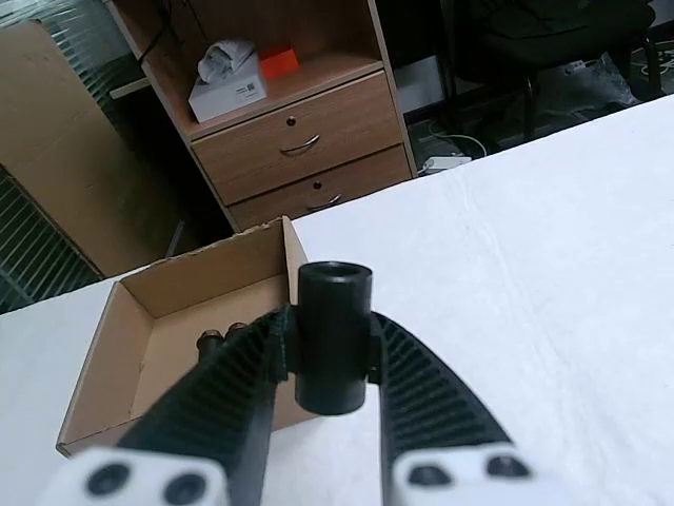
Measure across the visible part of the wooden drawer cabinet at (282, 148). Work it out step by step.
Actual size ~ 39.5 cm
Endpoints: (210, 176), (392, 106)
Size in the image = sqrt((392 - 210)**2 + (176 - 106)**2) = 195 px
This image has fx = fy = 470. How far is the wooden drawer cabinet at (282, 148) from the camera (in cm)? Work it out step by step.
Distance from the camera = focal length * actual size / size in the image = 470 * 39.5 / 195 = 95.2 cm
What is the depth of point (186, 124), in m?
0.955
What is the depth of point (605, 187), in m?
0.330
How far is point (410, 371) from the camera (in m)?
0.109
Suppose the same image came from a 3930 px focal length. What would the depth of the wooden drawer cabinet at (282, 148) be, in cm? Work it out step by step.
Distance from the camera = focal length * actual size / size in the image = 3930 * 39.5 / 195 = 796.1 cm
